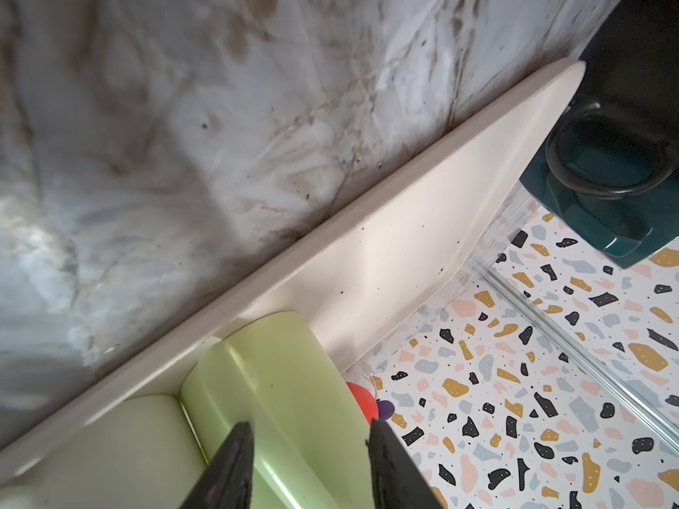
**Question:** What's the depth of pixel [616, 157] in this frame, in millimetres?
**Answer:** 220 millimetres

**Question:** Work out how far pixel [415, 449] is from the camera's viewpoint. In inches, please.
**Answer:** 29.1 inches

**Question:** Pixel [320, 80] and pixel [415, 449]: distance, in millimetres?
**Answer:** 848 millimetres

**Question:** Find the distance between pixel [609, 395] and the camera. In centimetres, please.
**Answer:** 76.4 centimetres

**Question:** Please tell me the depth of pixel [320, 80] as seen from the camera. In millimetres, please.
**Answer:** 87 millimetres

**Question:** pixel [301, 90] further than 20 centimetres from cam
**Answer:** no

